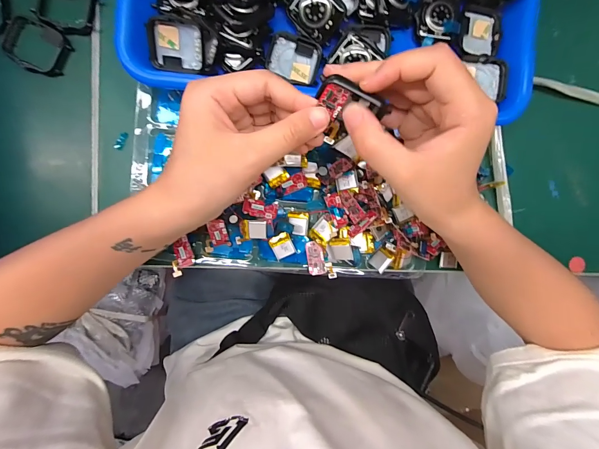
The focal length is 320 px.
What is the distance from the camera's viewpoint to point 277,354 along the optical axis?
34.6 cm

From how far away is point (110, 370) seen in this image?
83.5 centimetres

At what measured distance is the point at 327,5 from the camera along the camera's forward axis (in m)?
0.25

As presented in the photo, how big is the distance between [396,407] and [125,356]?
0.79 m

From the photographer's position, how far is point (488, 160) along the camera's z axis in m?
0.31

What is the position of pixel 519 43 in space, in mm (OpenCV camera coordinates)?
(184, -151, 269)

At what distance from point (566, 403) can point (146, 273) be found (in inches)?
32.19

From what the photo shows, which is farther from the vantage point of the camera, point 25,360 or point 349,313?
point 349,313

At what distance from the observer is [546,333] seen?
0.28 meters

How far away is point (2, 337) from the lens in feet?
0.77

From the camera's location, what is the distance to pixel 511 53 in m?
0.27

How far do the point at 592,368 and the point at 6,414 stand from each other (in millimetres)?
414

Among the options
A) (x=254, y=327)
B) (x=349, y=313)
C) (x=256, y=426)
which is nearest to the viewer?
(x=256, y=426)

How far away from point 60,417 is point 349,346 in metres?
0.29

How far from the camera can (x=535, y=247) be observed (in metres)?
0.25

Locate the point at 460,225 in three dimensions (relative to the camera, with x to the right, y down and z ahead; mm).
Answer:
(112, 0, 225)

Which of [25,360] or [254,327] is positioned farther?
[254,327]

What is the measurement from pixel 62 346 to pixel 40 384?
0.05 metres

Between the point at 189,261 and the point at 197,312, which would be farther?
the point at 197,312

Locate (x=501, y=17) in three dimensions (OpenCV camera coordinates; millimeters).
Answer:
(172, -177, 275)

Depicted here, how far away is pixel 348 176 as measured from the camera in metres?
0.28

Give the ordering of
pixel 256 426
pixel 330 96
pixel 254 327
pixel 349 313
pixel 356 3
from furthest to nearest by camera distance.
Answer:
pixel 254 327 → pixel 349 313 → pixel 356 3 → pixel 256 426 → pixel 330 96

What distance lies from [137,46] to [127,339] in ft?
2.59
